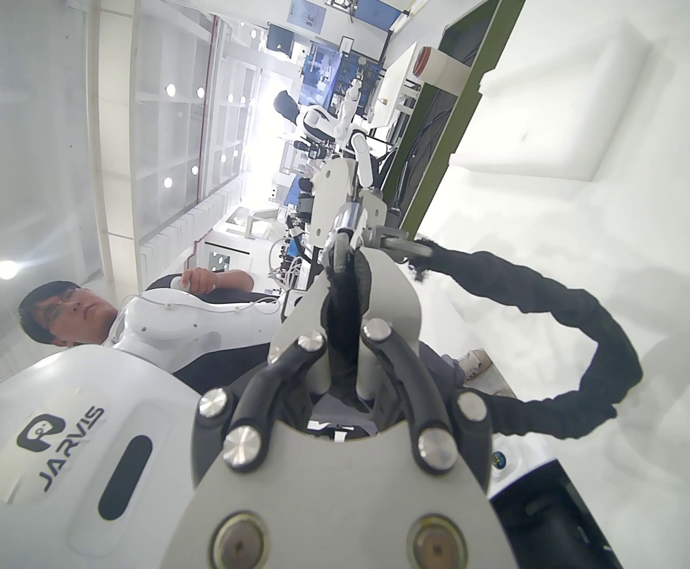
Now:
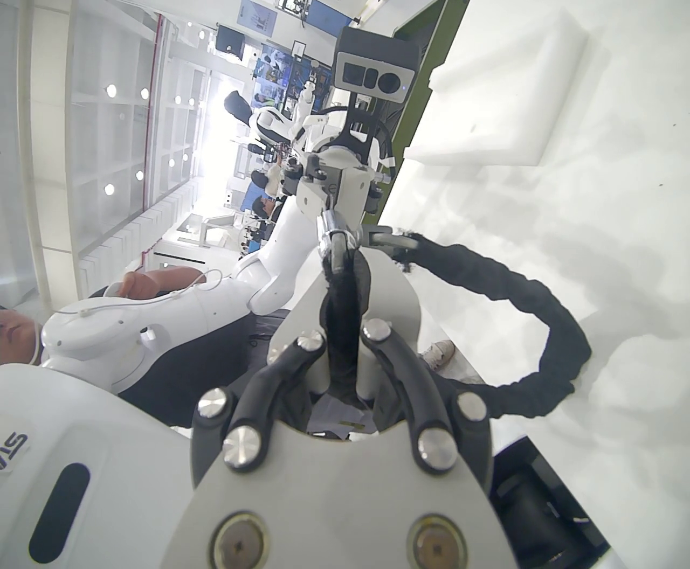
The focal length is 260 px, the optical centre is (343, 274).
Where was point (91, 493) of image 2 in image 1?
[152, 462]
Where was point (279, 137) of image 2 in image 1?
[324, 135]
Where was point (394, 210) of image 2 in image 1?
[436, 219]
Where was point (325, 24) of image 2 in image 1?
[373, 18]
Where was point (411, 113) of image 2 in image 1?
[458, 117]
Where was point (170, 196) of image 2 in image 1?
[221, 190]
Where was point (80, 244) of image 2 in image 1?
[141, 232]
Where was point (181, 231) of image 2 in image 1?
[229, 223]
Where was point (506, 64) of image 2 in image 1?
[563, 71]
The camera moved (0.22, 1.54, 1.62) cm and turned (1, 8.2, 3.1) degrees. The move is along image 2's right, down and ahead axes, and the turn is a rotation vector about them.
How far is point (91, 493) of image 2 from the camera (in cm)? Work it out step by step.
Match in image 1: (152, 462)
Lens distortion: too large to triangulate
Depth by eye ~ 18.3 cm
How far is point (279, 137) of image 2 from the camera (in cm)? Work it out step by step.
Match in image 1: (324, 135)
Lens distortion: small
Corrected for the turn = (324, 135) rotated by (-1, -8.2, -3.1) degrees = (279, 140)
Parallax in y = 140 - 137 = 3 px, too small to triangulate
Depth by eye ~ 210.0 cm
